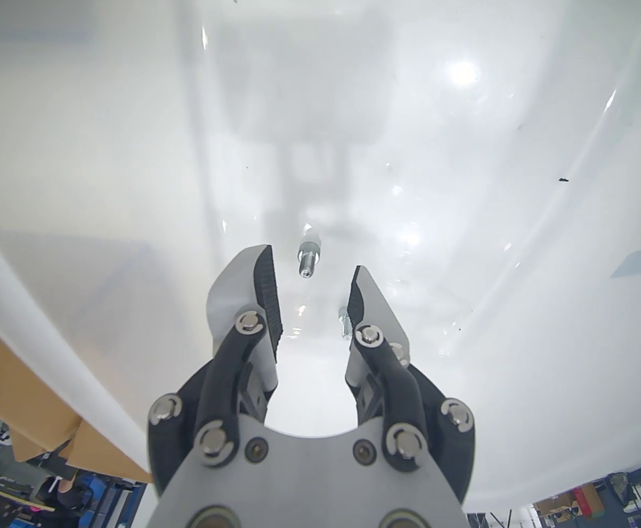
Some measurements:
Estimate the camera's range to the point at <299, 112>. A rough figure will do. The depth is 0.11 meters.
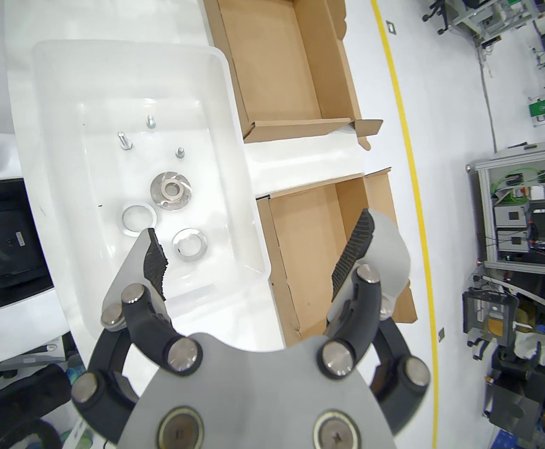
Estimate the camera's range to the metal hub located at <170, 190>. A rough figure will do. The depth is 0.31 meters.
